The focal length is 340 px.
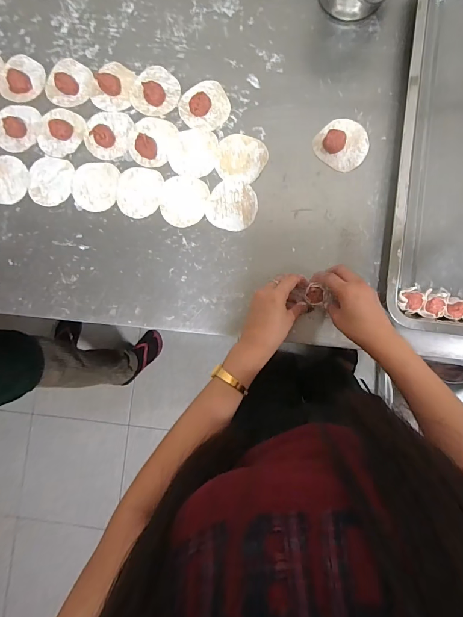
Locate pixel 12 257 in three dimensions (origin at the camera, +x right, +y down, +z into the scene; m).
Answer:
(-0.352, -0.089, 0.586)

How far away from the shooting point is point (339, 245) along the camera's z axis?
0.50 m

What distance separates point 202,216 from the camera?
0.54m

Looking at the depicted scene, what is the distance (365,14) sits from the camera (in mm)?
493

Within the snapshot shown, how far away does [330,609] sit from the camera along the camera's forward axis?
0.16 metres

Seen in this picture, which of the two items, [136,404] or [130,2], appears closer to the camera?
[130,2]

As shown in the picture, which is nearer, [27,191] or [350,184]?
[350,184]

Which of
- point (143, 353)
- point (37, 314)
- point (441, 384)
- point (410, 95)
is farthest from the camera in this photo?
point (143, 353)

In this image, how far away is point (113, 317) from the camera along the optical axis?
0.56 meters

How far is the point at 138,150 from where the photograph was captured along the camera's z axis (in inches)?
21.46

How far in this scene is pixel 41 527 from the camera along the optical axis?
1.47 meters

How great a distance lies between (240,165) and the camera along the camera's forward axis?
0.52 meters

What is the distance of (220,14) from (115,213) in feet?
1.25

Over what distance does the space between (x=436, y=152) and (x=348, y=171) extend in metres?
0.14

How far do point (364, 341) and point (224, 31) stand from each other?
21.68 inches

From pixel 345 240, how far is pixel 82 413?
1.28 metres

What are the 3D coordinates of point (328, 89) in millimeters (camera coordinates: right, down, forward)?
(160, -359, 506)

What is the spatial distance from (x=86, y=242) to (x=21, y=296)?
136 millimetres

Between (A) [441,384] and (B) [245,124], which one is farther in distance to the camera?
(B) [245,124]

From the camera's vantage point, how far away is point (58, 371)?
984mm

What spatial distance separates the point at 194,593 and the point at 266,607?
3.7 centimetres

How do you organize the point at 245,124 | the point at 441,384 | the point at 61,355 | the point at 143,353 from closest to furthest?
the point at 441,384 → the point at 245,124 → the point at 61,355 → the point at 143,353

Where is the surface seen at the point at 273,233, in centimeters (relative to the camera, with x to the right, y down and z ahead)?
(6.9, -12.2, 51.8)
